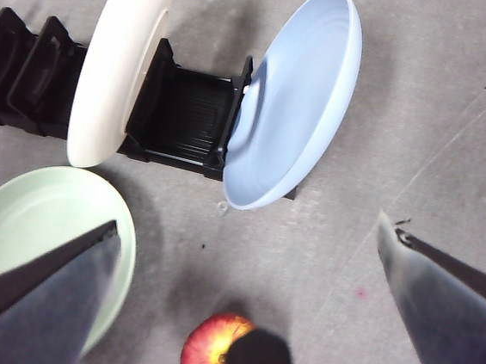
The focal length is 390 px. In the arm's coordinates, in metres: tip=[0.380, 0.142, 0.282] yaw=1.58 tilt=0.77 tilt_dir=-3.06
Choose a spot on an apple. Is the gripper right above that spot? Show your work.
Apple: pixel (216, 339)
Where the gripper would land: (266, 287)
Offset right in the image ≈ -0.038 m
Offset up in the image ≈ -0.043 m
Image right, in the arm's axes = (cos(yaw), sin(yaw)) = (cos(1.58), sin(1.58)) = (-0.009, 1.000)
Image up, in the arm's axes = (-sin(yaw), cos(yaw)) = (-1.000, -0.009)
Move = offset right · image right + offset up · image up = -0.038 · (-0.009, 1.000) + (-0.043) · (-1.000, -0.009) = (0.043, -0.038) m
Target = tip + move = (0.380, 0.142) + (0.043, -0.038) = (0.423, 0.104) m
Distance to move = √(0.043² + (-0.038)²) = 0.057 m
Lined up (within 0.02 m)? 0.057 ≥ 0.02, so no
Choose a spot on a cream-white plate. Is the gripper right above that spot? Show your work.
Cream-white plate: pixel (121, 53)
Where the gripper would land: (266, 287)
Offset right in the image ≈ -0.096 m
Offset up in the image ≈ 0.141 m
Image right, in the arm's axes = (cos(yaw), sin(yaw)) = (cos(1.58), sin(1.58)) = (-0.009, 1.000)
Image up, in the arm's axes = (-sin(yaw), cos(yaw)) = (-1.000, -0.009)
Move = offset right · image right + offset up · image up = -0.096 · (-0.009, 1.000) + 0.141 · (-1.000, -0.009) = (-0.140, -0.097) m
Target = tip + move = (0.380, 0.142) + (-0.140, -0.097) = (0.240, 0.045) m
Distance to move = √((-0.140)² + (-0.097)²) = 0.170 m
Lined up (within 0.02 m)? 0.170 ≥ 0.02, so no
